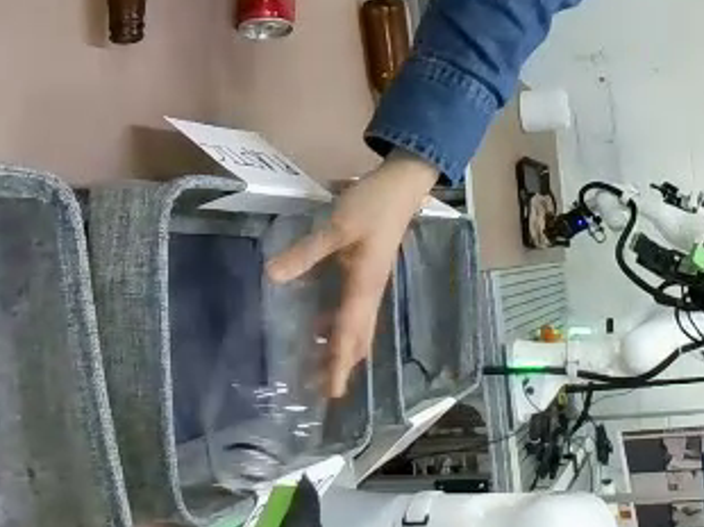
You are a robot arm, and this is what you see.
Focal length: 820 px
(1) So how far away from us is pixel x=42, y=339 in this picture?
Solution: About 0.443m.
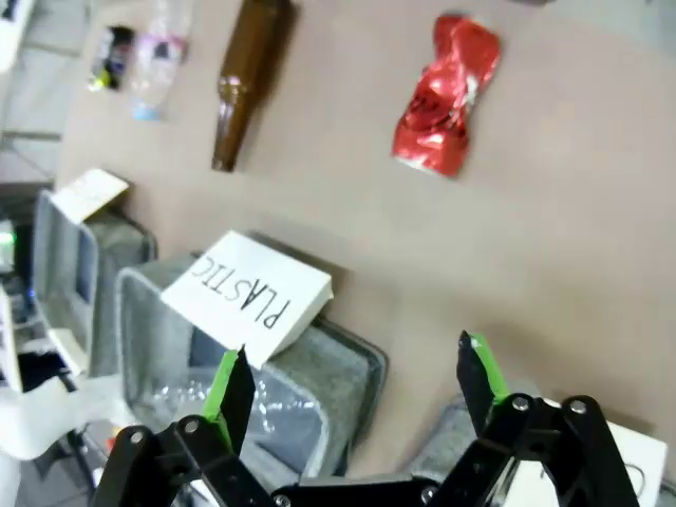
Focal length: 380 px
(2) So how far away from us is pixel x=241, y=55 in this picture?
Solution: About 0.335m.
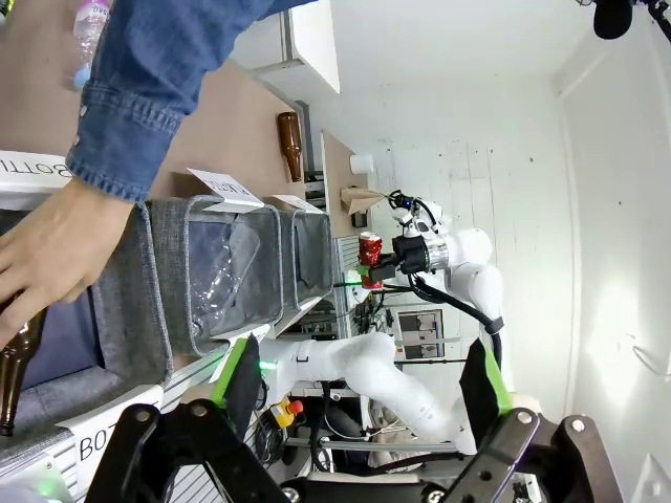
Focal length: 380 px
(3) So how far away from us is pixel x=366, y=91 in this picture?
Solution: About 3.490m.
